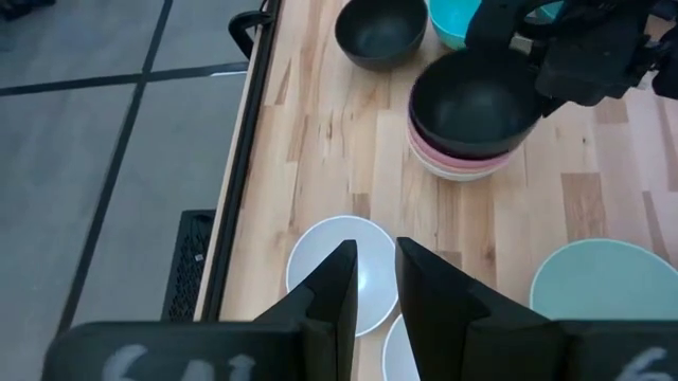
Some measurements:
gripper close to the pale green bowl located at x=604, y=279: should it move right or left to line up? right
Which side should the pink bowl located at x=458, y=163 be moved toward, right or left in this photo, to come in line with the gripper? left
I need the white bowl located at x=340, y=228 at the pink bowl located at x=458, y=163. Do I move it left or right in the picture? right
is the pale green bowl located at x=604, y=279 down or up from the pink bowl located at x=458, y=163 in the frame down
